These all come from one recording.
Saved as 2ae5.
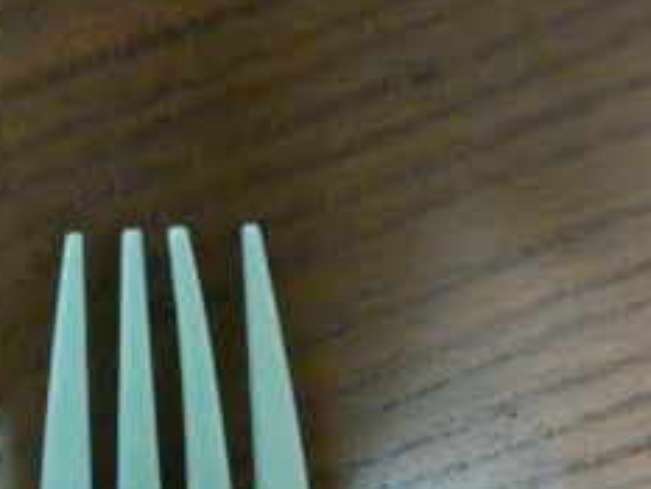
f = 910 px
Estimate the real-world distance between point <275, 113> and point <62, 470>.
1.5 inches
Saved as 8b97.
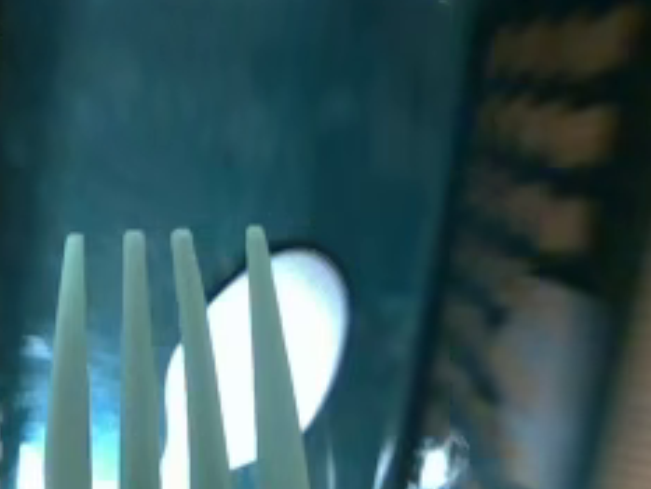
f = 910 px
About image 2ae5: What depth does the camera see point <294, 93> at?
3.0 inches
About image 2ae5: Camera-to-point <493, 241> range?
3.3 inches
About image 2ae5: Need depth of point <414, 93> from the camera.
3.1 inches
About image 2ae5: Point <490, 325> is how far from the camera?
3.4 inches
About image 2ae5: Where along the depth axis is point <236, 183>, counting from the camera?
3.1 inches
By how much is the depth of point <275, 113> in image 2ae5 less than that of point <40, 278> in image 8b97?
5.0 inches
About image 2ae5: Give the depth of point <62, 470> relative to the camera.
3.2 inches
